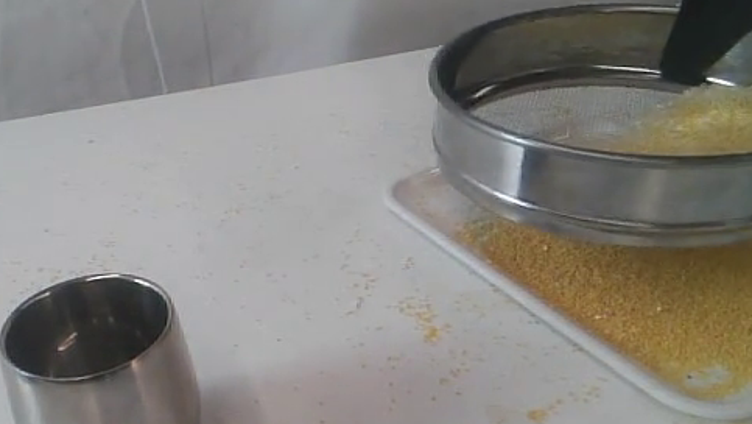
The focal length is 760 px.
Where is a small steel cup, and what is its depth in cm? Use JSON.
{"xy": [95, 359], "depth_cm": 32.8}
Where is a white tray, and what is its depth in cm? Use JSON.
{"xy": [424, 200], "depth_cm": 50.2}
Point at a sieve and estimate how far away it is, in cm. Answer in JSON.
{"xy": [534, 86], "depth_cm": 51.6}
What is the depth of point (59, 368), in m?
0.317
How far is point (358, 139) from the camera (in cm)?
58.4
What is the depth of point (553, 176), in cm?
35.2
